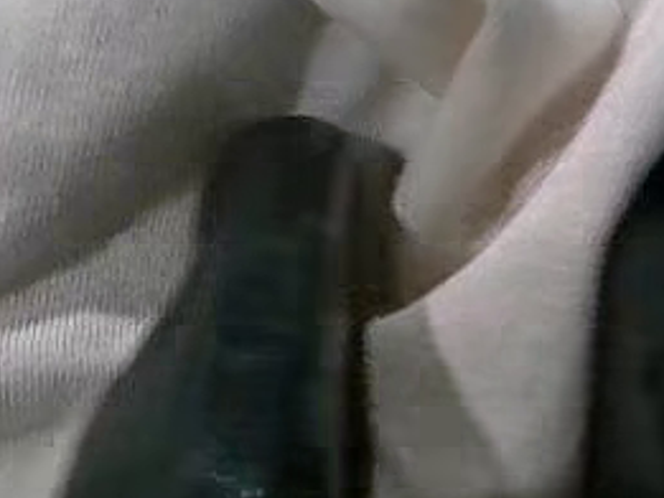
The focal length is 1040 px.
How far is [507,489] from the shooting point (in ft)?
0.260

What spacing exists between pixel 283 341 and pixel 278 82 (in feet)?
0.125

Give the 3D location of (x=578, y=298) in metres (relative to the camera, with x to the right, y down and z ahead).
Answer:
(0.018, 0.004, 0.076)

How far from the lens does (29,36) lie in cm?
9.2

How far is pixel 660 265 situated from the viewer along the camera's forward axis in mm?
73

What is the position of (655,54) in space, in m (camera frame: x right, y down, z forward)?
(0.026, -0.016, 0.081)

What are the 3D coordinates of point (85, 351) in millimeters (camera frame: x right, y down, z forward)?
(-22, 9, 96)

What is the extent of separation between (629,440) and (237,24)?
4.9cm

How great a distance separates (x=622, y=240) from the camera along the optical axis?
7.6 cm

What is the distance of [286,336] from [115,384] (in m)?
0.012

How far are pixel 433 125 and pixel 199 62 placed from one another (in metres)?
0.022

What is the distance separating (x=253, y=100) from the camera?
9.7 centimetres

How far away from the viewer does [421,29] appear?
8.7 centimetres

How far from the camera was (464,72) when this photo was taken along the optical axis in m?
0.085

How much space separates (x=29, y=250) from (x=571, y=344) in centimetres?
4.8

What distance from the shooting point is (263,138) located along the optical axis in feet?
0.269

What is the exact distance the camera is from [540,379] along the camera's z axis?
0.077 m
